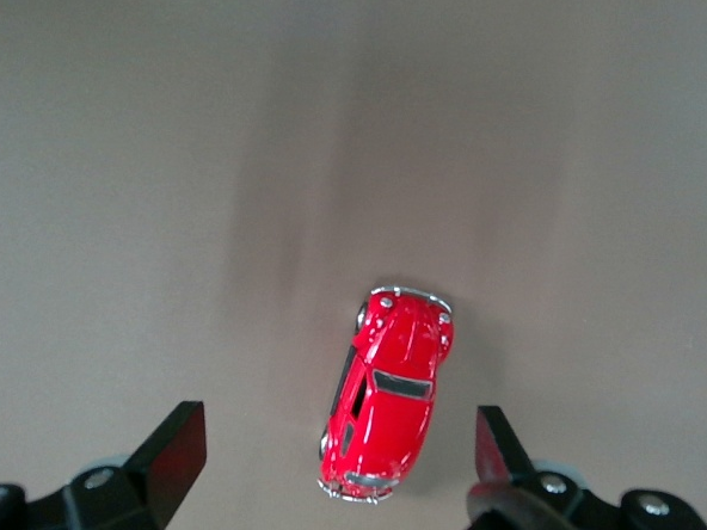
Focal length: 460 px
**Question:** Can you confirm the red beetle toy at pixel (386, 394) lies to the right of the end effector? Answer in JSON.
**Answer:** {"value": true}

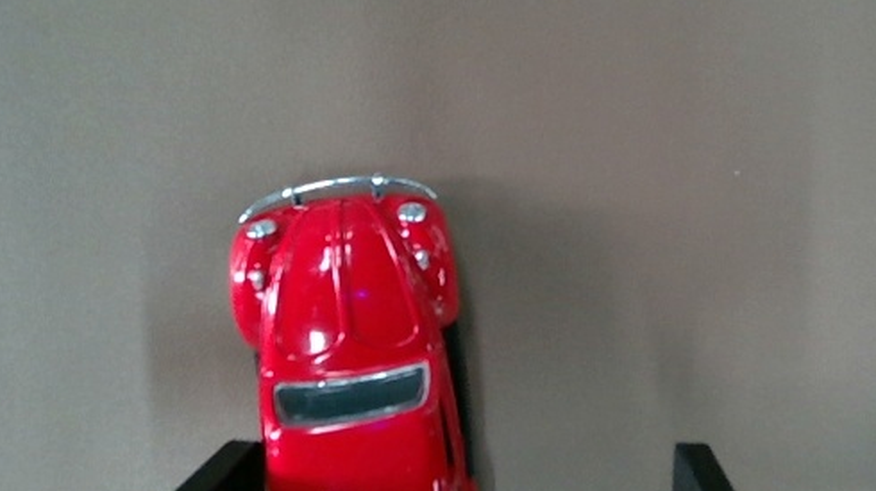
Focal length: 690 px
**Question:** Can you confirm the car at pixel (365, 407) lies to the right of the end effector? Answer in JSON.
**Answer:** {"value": false}

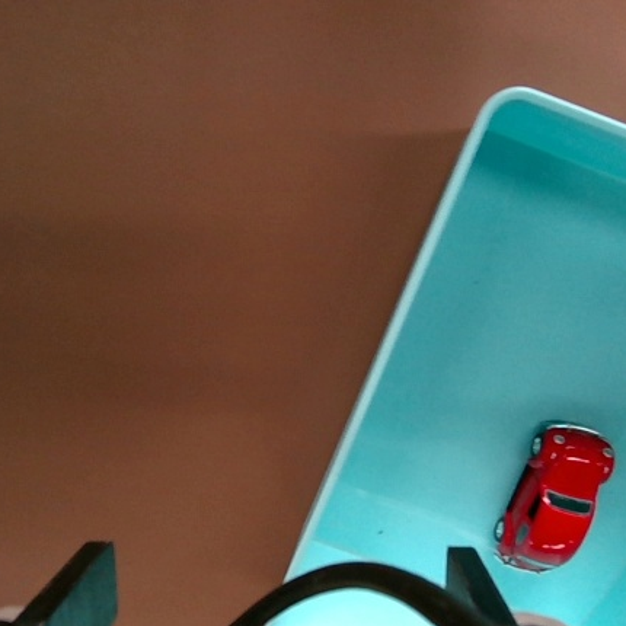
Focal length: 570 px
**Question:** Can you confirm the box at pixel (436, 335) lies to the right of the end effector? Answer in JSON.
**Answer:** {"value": true}

